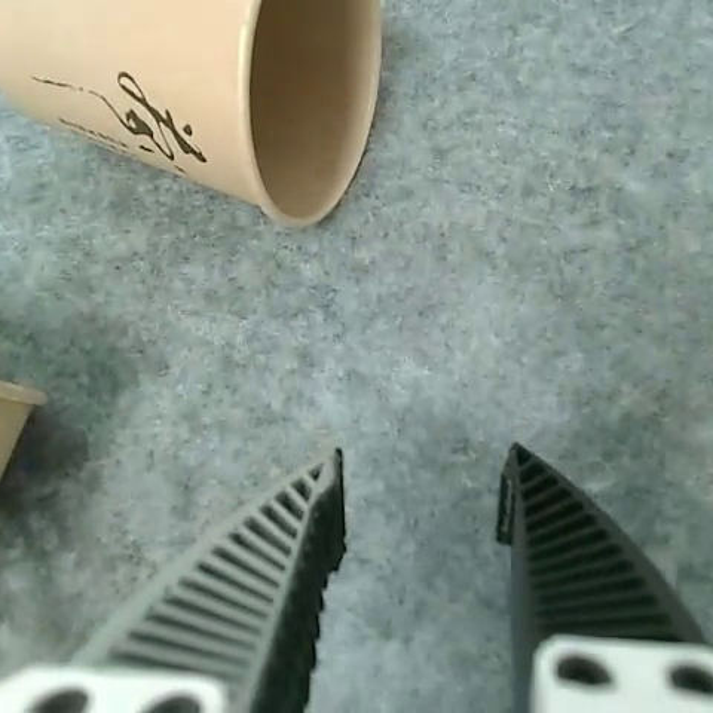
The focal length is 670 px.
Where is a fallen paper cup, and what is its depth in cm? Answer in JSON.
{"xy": [180, 89], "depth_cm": 14.8}
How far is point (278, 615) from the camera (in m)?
0.09
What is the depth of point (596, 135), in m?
0.21
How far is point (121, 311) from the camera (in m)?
0.19
